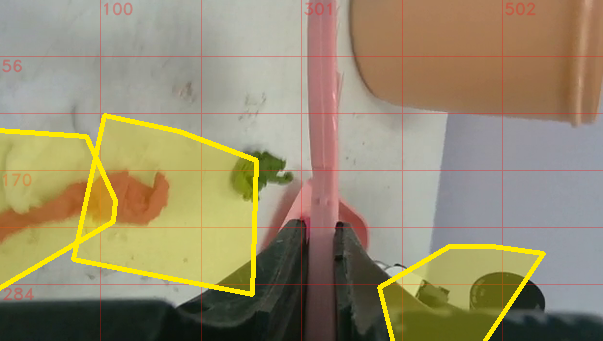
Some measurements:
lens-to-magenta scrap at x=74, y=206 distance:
10 in
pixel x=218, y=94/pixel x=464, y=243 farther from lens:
Pixel x=464, y=243
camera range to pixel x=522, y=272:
29 in
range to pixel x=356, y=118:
20 in
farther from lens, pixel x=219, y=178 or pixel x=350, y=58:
Pixel x=350, y=58
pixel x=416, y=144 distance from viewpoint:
26 in
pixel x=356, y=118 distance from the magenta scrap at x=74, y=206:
13 in
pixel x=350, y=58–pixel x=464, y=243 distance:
19 in
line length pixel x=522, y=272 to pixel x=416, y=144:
13 in
